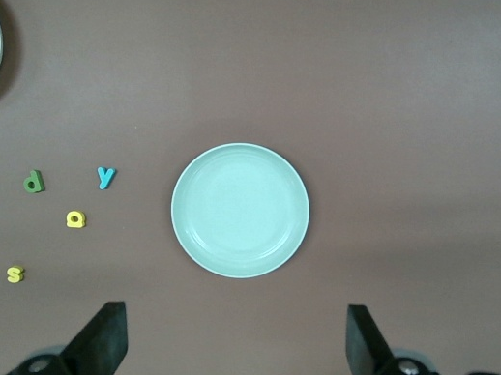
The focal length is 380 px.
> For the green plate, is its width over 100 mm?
Yes.
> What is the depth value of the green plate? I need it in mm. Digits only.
559
